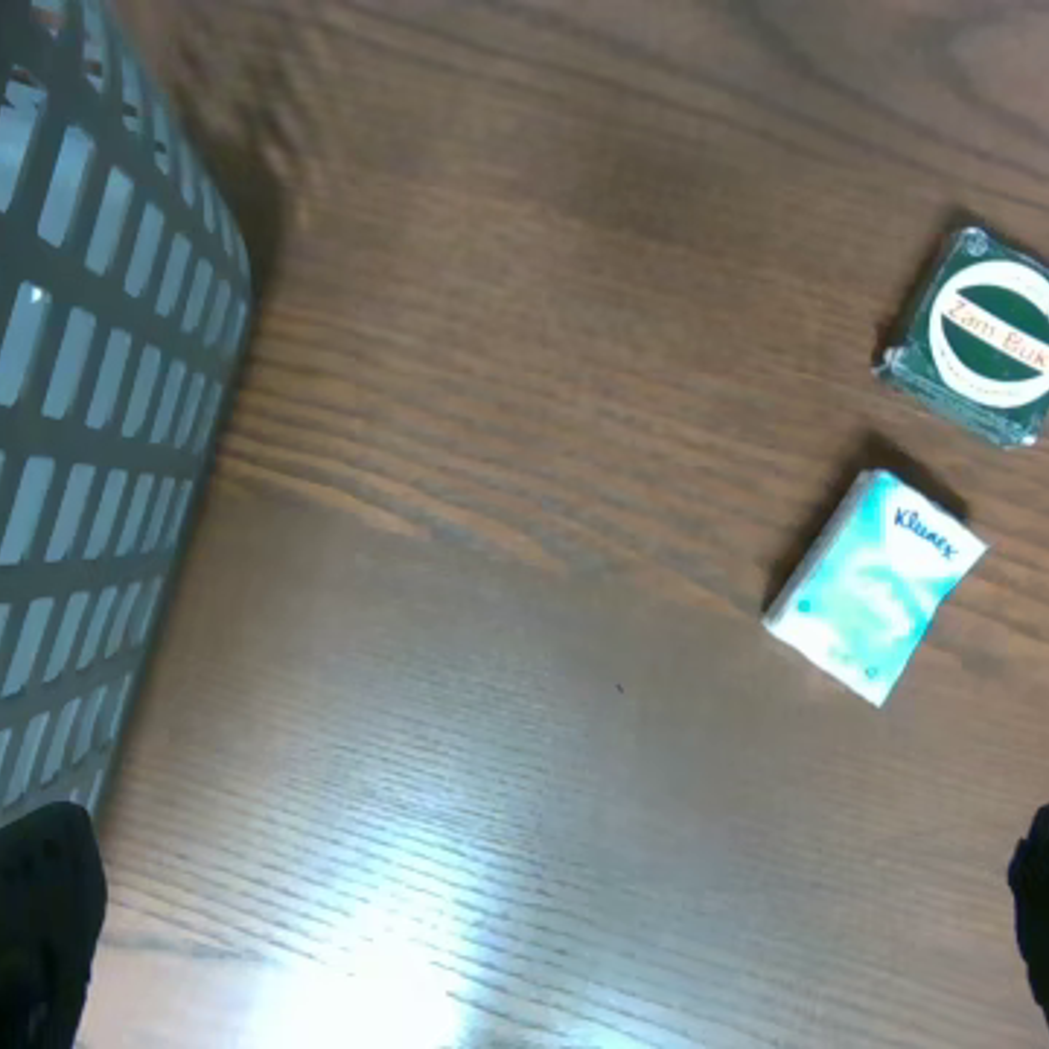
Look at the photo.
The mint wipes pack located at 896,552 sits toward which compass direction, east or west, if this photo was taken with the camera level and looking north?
east
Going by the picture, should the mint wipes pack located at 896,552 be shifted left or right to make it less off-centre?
left
